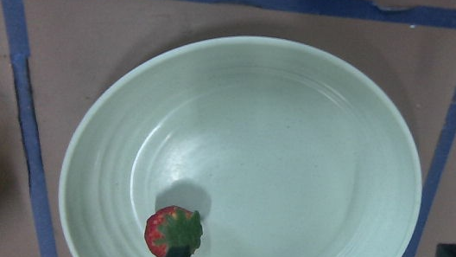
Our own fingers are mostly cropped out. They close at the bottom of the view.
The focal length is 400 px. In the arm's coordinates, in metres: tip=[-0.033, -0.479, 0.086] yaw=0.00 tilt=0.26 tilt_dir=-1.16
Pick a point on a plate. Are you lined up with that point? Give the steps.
Plate: at (262, 134)
Spot straight below the gripper: (290, 161)
Error right in the image ≈ -0.015 m
Error up in the image ≈ 0.018 m
Image right, in the arm's axes = (cos(yaw), sin(yaw)) = (cos(0.00), sin(0.00)) = (1.000, 0.000)
Image up, in the arm's axes = (-sin(yaw), cos(yaw)) = (0.000, 1.000)
Move = error right × image right + error up × image up = -0.015 × (1.000, 0.000) + 0.018 × (0.000, 1.000) = (-0.015, 0.018) m
New position = tip + move = (-0.033, -0.479) + (-0.015, 0.018) = (-0.048, -0.461) m
Distance to move = √((-0.015)² + 0.018²) = 0.023 m
Lined up (within 0.02 m)? 0.023 ≥ 0.02, so no
